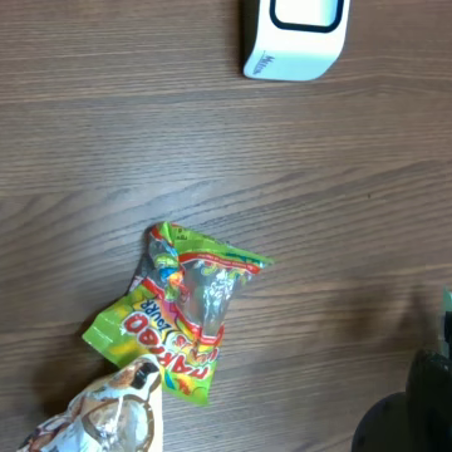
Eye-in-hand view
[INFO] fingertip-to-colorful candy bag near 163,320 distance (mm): 278
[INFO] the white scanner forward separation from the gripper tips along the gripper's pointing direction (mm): 345
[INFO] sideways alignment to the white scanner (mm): right: 99
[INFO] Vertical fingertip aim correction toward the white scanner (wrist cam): up
